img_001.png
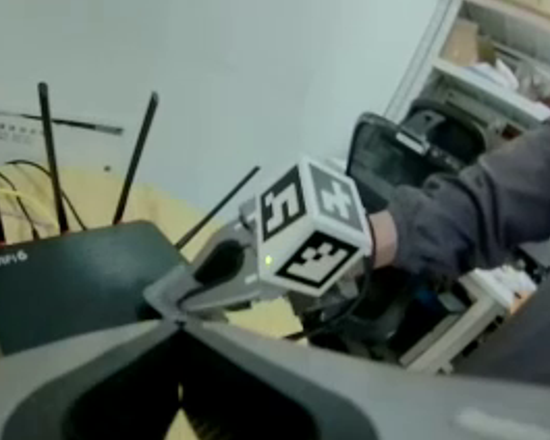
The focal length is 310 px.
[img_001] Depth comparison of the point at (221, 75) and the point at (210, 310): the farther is the point at (221, 75).
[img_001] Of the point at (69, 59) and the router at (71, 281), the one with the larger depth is the point at (69, 59).
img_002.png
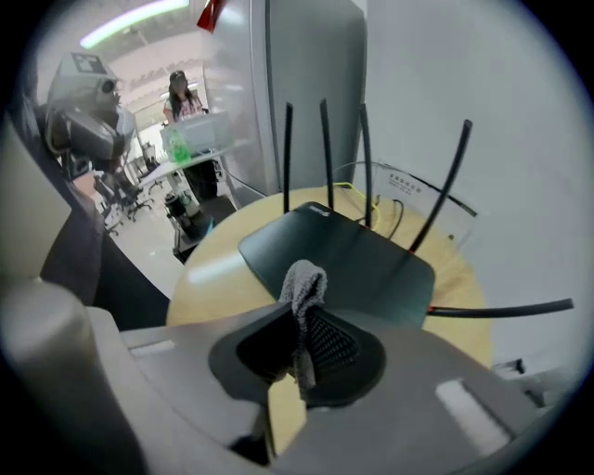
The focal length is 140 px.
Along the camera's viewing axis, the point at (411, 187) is 31 cm out.
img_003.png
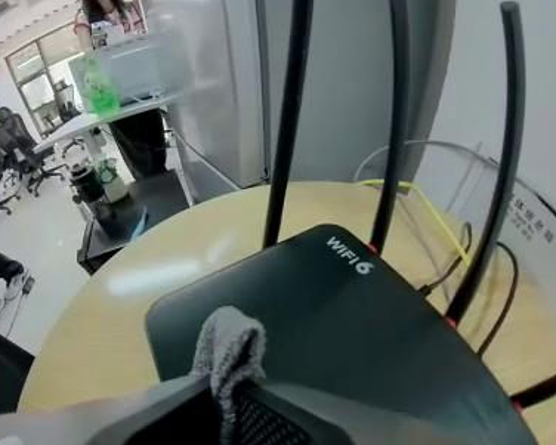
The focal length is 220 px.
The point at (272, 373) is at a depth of 10 cm.
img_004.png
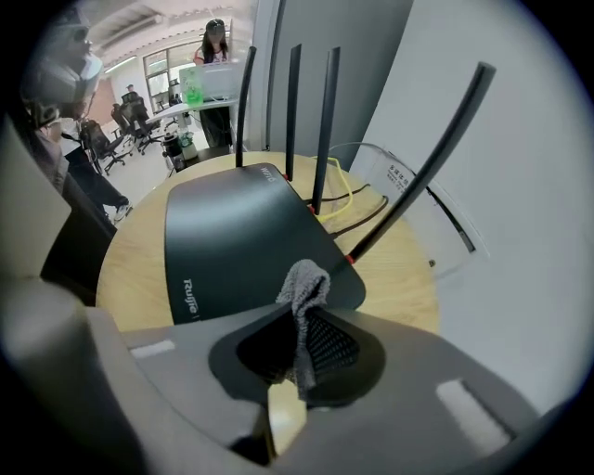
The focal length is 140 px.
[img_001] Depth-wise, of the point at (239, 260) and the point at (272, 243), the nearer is the point at (272, 243).
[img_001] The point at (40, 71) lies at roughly 37 cm from the camera.
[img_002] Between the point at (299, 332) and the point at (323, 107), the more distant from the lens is the point at (323, 107).
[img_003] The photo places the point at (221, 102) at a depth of 33 cm.
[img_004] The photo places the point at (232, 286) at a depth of 11 cm.
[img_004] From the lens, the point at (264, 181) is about 19 cm away.
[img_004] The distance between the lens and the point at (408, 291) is 18 cm.
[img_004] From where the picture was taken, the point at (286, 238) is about 14 cm away.
